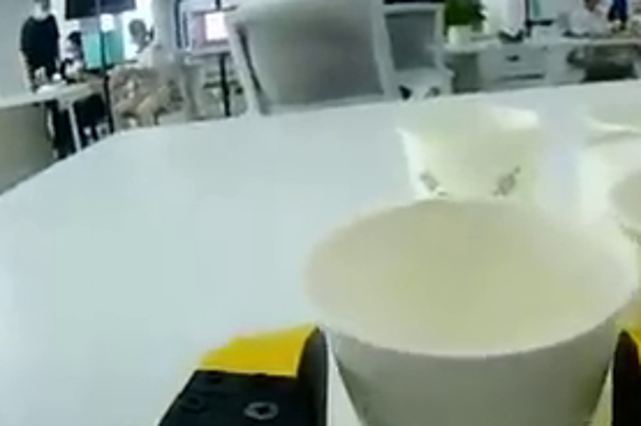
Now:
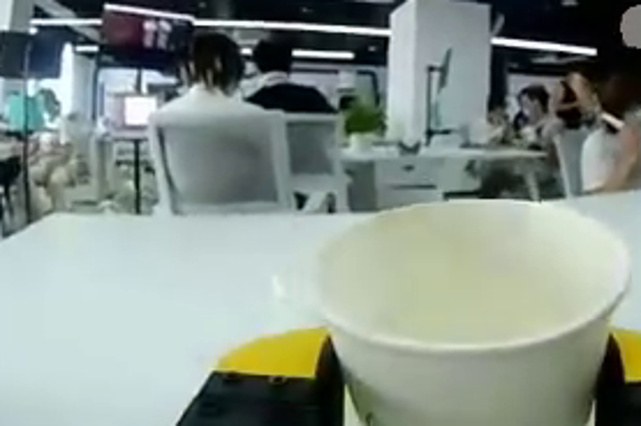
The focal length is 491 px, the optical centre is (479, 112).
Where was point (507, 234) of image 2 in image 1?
moved
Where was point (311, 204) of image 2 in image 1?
[415, 97]
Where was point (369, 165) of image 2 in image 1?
[472, 57]
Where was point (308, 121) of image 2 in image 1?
[404, 11]
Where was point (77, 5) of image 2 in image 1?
out of view
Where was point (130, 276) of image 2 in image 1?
[193, 186]
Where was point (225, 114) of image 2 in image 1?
out of view
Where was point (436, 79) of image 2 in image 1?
out of view
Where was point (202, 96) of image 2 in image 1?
out of view
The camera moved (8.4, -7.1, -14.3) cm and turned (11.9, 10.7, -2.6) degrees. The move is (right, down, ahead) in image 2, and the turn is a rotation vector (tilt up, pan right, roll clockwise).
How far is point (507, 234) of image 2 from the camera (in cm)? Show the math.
Match in image 1: it moved, so can't triangulate
Depth by eye ≈ 12.4 cm
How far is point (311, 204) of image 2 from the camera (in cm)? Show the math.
Match in image 1: (415, 97)
Lens distortion: too large to triangulate
Depth by eye ≈ 147.7 cm
